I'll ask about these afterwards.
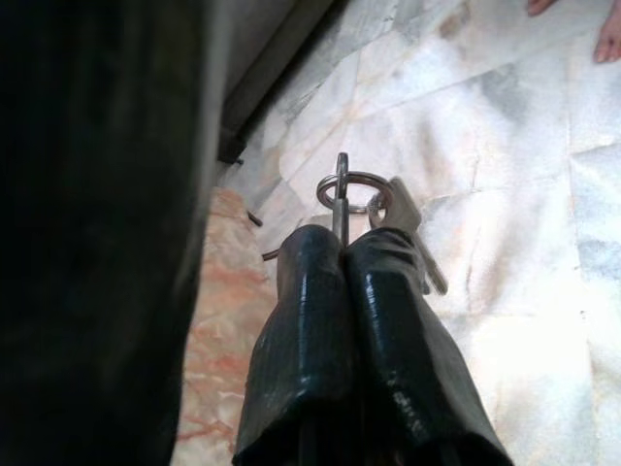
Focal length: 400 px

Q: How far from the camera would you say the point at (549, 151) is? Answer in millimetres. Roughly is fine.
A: roughly 805 mm
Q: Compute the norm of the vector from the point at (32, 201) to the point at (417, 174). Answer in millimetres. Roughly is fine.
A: roughly 1033 mm
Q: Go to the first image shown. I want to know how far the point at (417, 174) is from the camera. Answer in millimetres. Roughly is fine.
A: roughly 1036 mm
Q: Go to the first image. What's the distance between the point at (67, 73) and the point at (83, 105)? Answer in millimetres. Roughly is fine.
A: roughly 5 mm
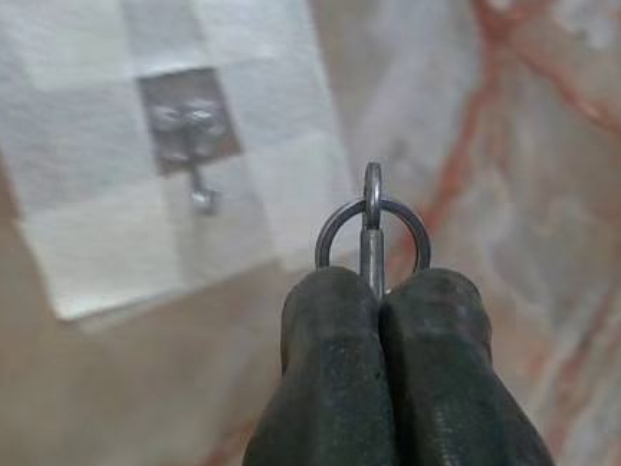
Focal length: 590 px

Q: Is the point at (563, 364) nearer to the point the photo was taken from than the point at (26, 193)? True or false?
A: false
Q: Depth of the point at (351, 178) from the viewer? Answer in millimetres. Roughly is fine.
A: roughly 190 mm
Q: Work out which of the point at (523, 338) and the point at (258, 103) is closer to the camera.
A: the point at (258, 103)
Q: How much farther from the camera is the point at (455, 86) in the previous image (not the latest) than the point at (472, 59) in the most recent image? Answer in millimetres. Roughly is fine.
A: 813 mm
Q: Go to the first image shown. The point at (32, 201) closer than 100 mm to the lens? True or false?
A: true
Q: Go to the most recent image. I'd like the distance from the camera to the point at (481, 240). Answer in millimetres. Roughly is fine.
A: roughly 235 mm
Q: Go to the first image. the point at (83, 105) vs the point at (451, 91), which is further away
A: the point at (451, 91)
